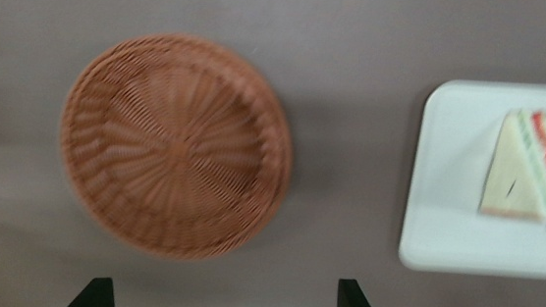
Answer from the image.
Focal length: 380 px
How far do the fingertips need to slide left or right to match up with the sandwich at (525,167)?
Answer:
33.6 cm to the right.
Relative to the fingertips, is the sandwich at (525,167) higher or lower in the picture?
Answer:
Higher.
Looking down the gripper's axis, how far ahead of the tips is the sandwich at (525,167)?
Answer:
Approx. 29.2 cm.
